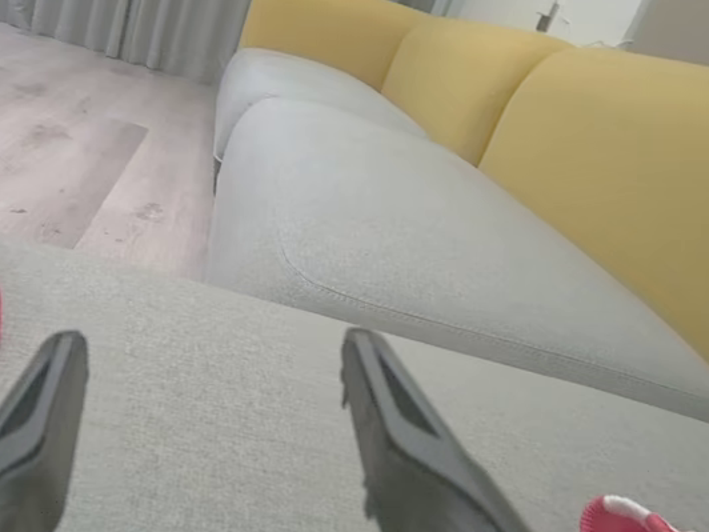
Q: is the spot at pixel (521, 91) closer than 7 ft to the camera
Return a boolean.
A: True
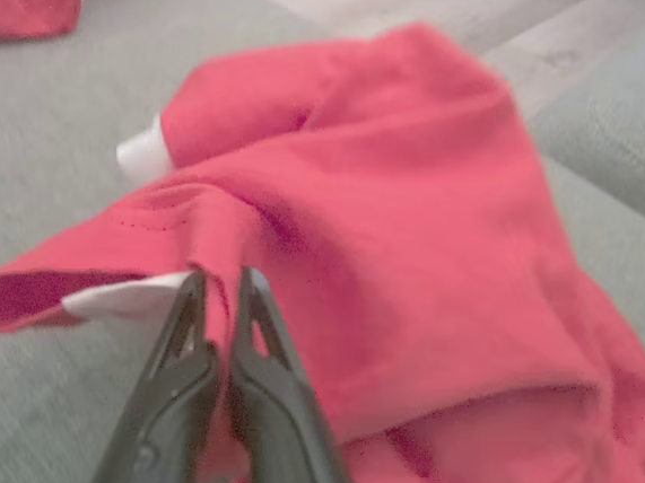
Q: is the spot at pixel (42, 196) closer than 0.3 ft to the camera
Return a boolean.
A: False
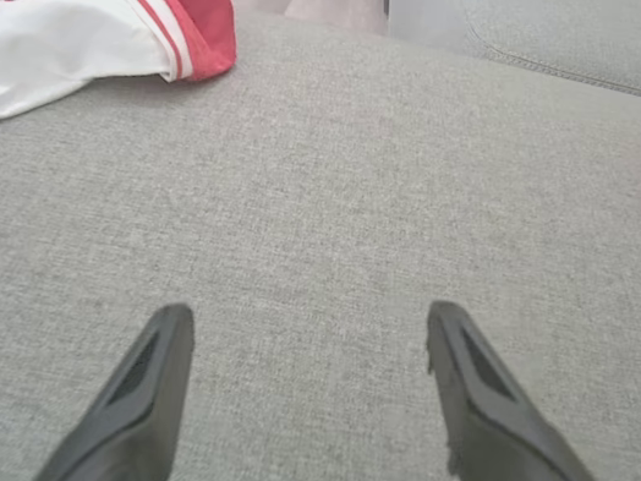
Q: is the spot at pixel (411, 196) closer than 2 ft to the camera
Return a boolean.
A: True
